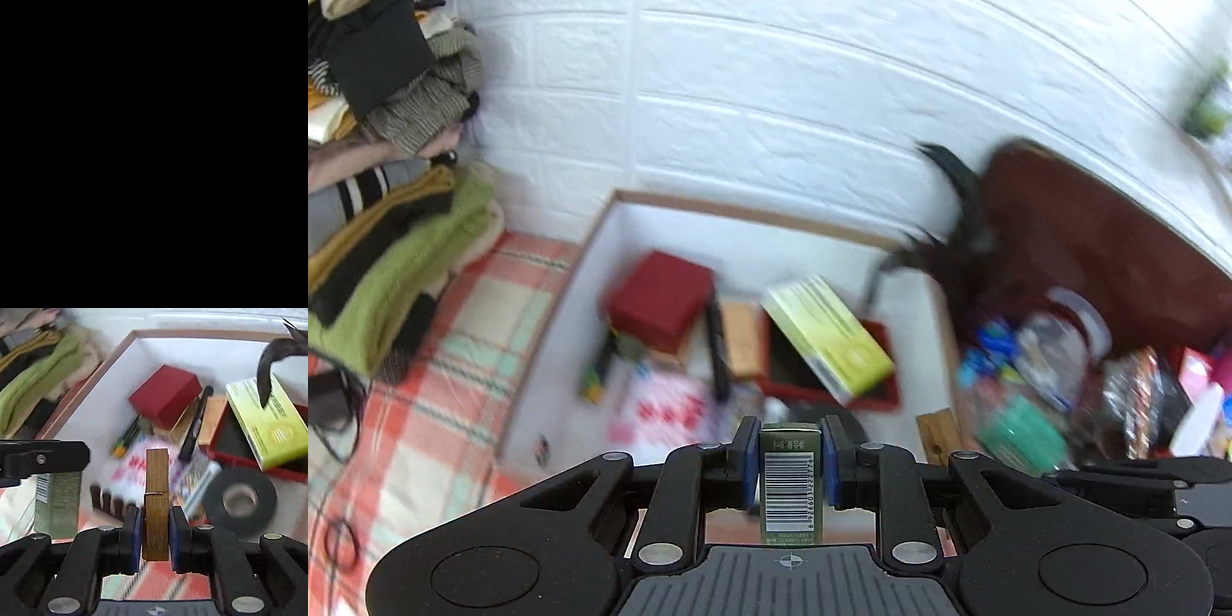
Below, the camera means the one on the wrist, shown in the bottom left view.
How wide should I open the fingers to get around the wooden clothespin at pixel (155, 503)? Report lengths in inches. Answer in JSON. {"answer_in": 0.5}
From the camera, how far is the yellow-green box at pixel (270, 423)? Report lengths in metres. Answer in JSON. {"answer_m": 0.336}
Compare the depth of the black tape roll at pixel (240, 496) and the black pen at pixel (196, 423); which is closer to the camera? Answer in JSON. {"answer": "black tape roll"}
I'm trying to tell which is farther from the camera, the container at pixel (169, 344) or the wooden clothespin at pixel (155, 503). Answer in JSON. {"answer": "container"}
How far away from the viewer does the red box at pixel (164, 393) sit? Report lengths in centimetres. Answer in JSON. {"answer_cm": 42.6}
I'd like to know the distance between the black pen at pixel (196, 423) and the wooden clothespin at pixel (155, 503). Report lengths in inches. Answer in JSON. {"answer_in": 11.3}
